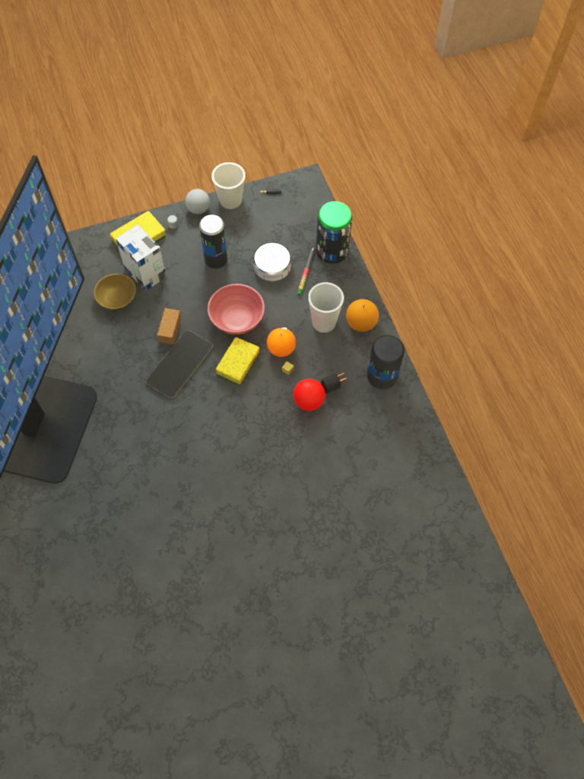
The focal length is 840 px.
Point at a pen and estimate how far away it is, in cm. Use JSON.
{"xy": [306, 271], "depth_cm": 188.6}
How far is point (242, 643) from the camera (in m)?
1.54
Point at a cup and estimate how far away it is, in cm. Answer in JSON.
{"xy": [229, 184], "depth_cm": 197.5}
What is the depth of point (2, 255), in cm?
137.5
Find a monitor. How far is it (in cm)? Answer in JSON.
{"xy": [34, 335], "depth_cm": 156.9}
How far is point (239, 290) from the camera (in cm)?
184.1
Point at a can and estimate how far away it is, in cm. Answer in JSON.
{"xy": [385, 361], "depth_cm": 166.1}
